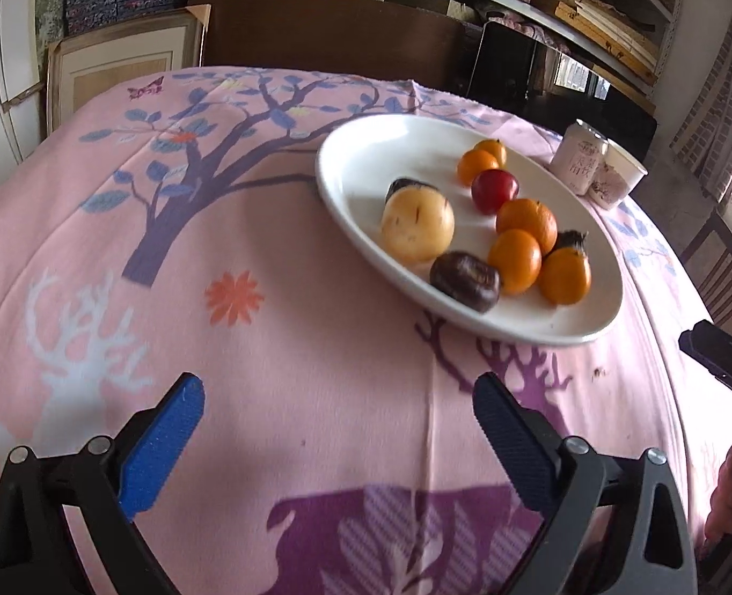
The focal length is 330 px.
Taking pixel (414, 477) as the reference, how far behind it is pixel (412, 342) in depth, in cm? about 4.2 cm
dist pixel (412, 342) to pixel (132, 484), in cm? about 14.3 cm
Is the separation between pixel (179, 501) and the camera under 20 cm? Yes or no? yes
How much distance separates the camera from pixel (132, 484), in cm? about 5.5 cm
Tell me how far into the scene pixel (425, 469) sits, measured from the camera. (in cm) about 13.3 cm
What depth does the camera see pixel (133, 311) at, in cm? about 14.3 cm
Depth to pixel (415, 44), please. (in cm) about 82.4 cm
